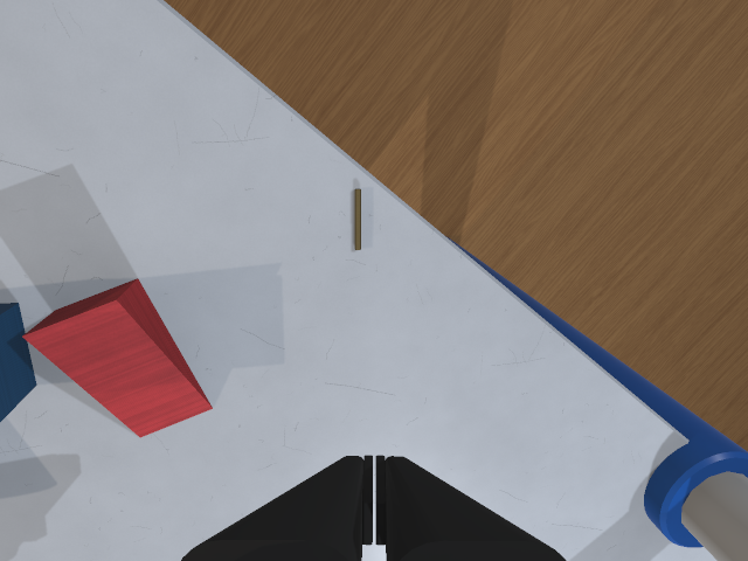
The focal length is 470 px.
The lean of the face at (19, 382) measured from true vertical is 0°.
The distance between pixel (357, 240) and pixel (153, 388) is 5.5 in.
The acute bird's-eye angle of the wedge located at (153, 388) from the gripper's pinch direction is 70°.
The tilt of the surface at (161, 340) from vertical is 1°.
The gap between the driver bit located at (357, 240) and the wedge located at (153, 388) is 4.5 in.
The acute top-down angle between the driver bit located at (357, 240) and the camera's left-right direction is 89°.
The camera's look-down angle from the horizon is 69°.
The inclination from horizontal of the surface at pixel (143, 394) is 20°.
